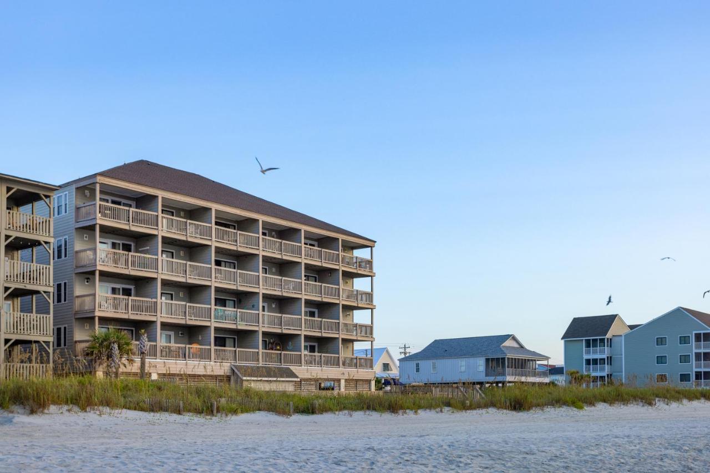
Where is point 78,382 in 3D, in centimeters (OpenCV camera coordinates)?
(-807, 427, 2430)

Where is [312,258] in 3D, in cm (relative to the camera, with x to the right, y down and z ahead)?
(-256, 131, 5031)

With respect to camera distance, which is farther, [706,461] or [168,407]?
[168,407]

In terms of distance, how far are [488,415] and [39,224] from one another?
20029mm

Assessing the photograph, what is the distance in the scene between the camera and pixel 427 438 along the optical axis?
19.2 meters

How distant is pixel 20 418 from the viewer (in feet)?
65.5

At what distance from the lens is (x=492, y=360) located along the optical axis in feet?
256

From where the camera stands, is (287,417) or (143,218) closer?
(287,417)

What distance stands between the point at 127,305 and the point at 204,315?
520cm

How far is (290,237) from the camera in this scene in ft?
165

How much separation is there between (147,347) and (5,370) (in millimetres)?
8808

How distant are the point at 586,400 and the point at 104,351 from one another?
20.3 m

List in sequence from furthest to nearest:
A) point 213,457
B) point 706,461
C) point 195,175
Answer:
1. point 195,175
2. point 706,461
3. point 213,457

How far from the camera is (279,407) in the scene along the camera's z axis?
84.9 feet

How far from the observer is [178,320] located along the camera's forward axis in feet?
136

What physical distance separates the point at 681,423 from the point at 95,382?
1872 centimetres

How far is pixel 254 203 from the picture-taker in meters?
49.6

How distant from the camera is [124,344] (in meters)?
36.0

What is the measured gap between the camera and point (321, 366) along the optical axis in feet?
161

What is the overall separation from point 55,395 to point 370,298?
110 ft

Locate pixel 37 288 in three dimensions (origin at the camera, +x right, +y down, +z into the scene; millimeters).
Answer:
(-13154, 2164, 34562)

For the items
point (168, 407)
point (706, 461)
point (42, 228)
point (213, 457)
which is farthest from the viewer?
point (42, 228)

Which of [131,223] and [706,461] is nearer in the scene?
[706,461]
